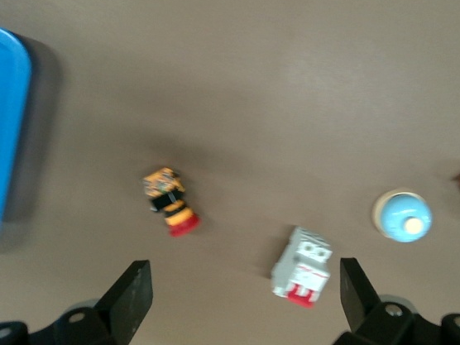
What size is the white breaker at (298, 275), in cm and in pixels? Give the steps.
Real size ~ 7.8 cm
Edge pixels: (288, 298), (318, 237)
Size in the image = sqrt((318 - 288)**2 + (298 - 237)**2) = 68 px
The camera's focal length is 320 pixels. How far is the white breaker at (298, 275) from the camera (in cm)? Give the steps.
Distance = focal length * real size / size in the image = 320 * 7.8 / 68 = 36.7 cm
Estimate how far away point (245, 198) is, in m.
0.395
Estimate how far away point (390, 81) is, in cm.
37.5
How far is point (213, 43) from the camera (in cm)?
35.8
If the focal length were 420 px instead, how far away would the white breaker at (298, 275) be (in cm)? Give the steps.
Distance = focal length * real size / size in the image = 420 * 7.8 / 68 = 48.2 cm
